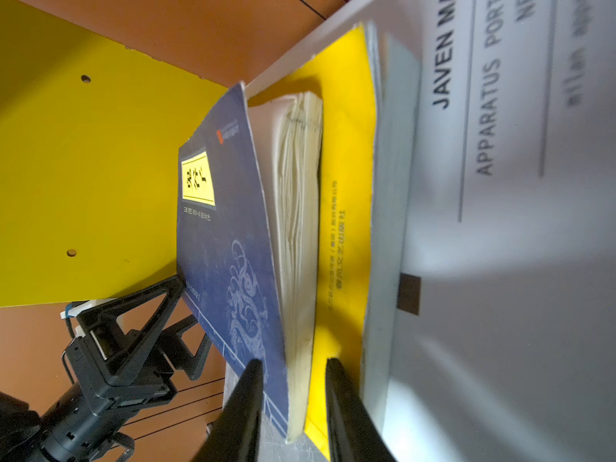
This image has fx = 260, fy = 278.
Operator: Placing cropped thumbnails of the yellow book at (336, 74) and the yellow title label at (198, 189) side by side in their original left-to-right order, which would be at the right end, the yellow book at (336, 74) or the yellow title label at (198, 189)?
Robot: The yellow book.
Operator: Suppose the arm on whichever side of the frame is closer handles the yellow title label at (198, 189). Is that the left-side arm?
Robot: Yes.
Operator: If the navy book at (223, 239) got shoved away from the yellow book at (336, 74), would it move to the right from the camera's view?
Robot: No.
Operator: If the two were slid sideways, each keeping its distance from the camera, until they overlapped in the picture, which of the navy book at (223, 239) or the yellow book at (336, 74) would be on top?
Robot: The yellow book.
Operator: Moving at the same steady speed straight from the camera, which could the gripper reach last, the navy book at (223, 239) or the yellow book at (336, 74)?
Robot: The navy book.
